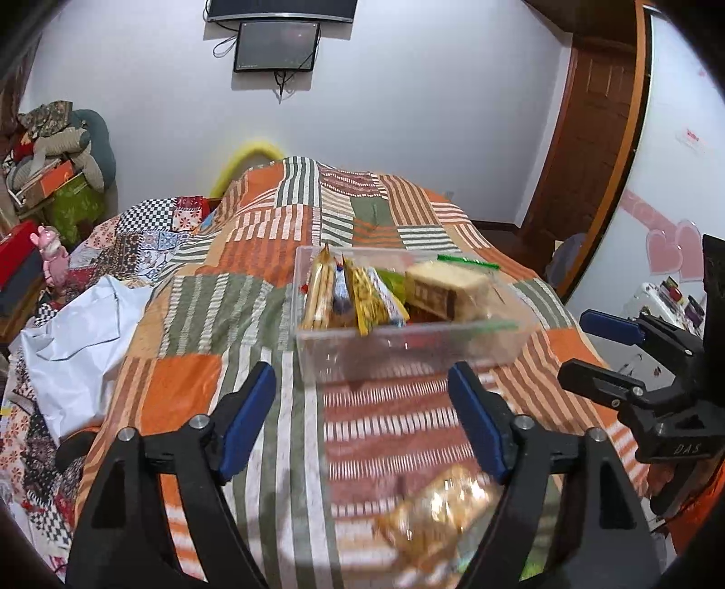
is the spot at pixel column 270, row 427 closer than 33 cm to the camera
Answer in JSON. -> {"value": true}
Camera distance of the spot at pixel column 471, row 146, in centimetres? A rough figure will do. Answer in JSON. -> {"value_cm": 161}
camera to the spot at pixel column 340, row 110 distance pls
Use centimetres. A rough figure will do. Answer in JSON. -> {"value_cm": 126}
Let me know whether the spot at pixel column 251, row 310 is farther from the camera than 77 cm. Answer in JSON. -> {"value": false}
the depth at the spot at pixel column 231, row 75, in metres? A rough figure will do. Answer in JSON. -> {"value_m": 0.94}
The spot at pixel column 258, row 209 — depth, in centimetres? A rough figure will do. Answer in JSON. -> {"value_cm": 56}
